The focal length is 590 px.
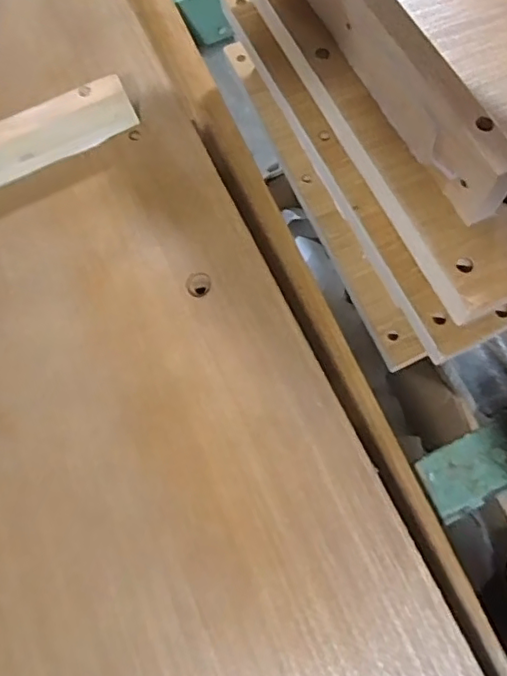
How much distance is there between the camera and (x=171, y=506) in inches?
17.71

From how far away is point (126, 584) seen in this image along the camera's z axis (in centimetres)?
44.3

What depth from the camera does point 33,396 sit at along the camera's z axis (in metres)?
0.47

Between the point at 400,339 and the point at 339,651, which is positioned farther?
the point at 400,339

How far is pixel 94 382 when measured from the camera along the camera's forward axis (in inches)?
18.38

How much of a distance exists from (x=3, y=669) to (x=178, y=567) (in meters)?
0.12

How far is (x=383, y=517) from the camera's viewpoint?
42.9cm

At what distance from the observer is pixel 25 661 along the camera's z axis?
1.431 feet

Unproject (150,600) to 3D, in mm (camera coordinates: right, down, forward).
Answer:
(-65, 161, 441)

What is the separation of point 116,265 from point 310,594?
0.27 m

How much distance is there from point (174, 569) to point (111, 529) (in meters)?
0.05

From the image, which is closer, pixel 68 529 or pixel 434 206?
pixel 434 206

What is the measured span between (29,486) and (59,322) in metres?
0.12

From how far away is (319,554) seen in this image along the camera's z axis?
43.1cm

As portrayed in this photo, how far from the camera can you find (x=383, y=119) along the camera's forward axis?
352 millimetres

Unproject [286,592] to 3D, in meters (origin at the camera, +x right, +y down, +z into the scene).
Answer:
(0.023, 0.154, 0.429)

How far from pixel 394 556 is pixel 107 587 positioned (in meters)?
0.19

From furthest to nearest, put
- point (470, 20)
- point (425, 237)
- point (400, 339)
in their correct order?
point (400, 339) > point (470, 20) > point (425, 237)

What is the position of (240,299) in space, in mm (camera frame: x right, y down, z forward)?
(-9, -36, 470)

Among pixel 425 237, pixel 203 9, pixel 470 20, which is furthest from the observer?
pixel 203 9

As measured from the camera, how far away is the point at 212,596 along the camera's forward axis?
437mm

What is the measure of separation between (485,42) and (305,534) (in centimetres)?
35.8
